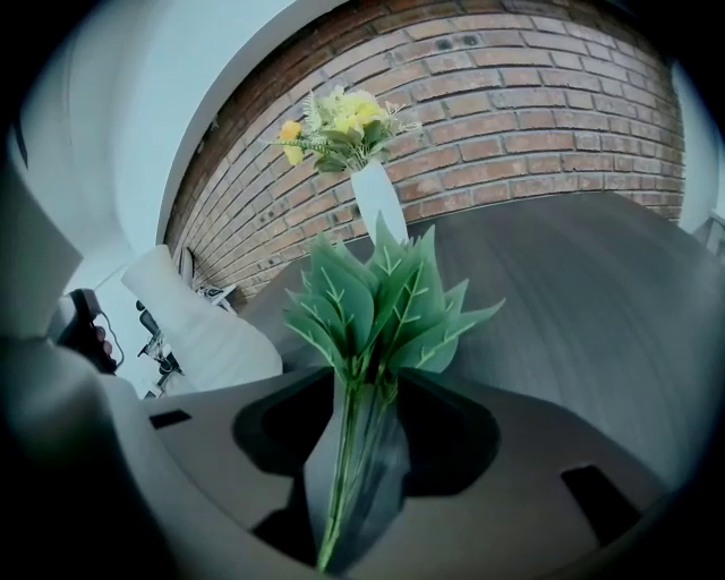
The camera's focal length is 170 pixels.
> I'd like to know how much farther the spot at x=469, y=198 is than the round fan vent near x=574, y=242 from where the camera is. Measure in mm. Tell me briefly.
I can't see the round fan vent here.
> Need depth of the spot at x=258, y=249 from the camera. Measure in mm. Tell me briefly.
Looks like 736 mm.
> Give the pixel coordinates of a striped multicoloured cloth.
This image doesn't seem to have a striped multicoloured cloth in it.
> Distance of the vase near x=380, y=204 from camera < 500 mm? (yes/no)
Yes.
